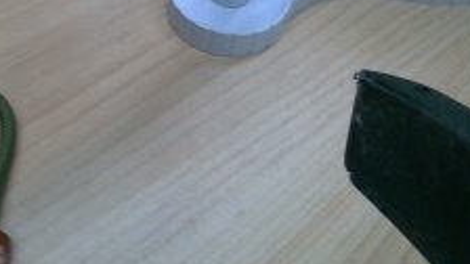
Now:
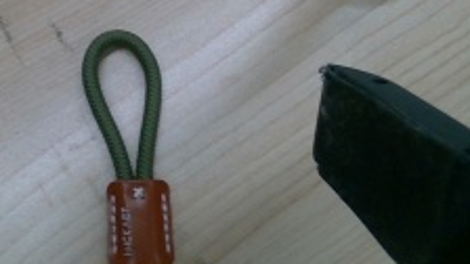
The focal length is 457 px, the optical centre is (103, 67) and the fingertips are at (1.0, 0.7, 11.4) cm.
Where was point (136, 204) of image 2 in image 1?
out of view
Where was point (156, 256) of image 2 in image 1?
out of view
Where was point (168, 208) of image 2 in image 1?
[6, 263]
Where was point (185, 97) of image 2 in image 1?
[41, 150]
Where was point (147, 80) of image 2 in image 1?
[1, 134]
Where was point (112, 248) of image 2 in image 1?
out of view
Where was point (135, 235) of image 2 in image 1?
out of view
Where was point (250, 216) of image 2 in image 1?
out of view
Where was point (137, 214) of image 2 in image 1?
out of view
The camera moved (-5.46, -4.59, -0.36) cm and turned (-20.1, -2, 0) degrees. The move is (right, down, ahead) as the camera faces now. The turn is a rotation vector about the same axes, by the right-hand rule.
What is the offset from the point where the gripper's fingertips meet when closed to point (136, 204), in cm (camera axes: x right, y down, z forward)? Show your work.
In image 1: out of view, so can't triangulate
Depth ≈ 17.5 cm
Right of the camera = (x - centre x) · depth / focal length = (136 - 103) · 17.5 / 457 = 1.3 cm
Down from the camera = (y - centre y) · depth / focal length = (204 - 67) · 17.5 / 457 = 5.2 cm
Offset = (right, down, depth) - fingertips = (1.3, 5.2, 17.5) - (1.0, 0.7, 11.4) = (0.3, 4.5, 6.1) cm
Between the fingers? no
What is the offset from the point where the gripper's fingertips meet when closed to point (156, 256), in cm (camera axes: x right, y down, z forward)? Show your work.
In image 1: out of view, so can't triangulate
Depth ≈ 17.0 cm
Right of the camera = (x - centre x) · depth / focal length = (156 - 103) · 17.0 / 457 = 2.0 cm
Down from the camera = (y - centre y) · depth / focal length = (256 - 67) · 17.0 / 457 = 7.0 cm
Offset = (right, down, depth) - fingertips = (2.0, 7.0, 17.0) - (1.0, 0.7, 11.4) = (1.0, 6.3, 5.6) cm
Between the fingers? no
